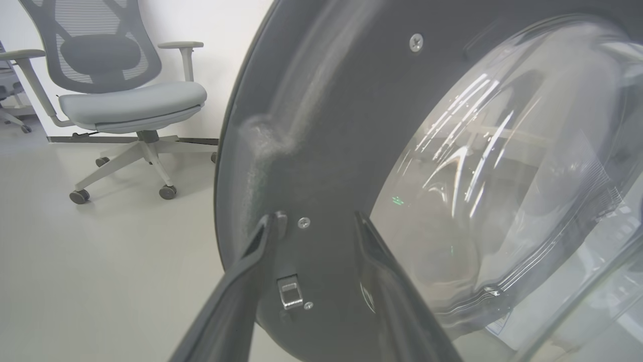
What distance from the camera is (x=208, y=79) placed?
1244 mm

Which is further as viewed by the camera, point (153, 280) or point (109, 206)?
point (109, 206)

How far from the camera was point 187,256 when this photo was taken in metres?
0.755

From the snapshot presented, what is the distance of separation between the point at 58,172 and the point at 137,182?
1.504 ft

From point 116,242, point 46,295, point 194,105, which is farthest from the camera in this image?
point 194,105

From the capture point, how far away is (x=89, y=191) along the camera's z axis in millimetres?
1019

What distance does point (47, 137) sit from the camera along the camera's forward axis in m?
1.379

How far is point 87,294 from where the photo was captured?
631mm

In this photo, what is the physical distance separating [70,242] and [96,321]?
0.375 metres

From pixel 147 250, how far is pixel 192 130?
0.799 m

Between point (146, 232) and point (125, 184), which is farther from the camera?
point (125, 184)

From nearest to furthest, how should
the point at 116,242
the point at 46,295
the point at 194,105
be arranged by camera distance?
1. the point at 46,295
2. the point at 116,242
3. the point at 194,105

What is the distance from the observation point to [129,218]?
0.885m

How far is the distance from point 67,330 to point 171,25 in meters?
1.178

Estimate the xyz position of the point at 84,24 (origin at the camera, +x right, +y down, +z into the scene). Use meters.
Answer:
(-0.886, -0.565, 0.875)

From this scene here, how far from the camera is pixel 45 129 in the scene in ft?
4.344

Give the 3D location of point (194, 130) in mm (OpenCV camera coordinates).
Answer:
(-705, -247, 1378)

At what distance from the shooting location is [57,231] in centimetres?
82.1

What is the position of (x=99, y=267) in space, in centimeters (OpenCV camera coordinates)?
(-64.8, 27.0, 70.3)

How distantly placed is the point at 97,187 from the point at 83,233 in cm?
31.3

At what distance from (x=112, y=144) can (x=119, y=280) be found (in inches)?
41.44

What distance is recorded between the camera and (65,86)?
2.920ft
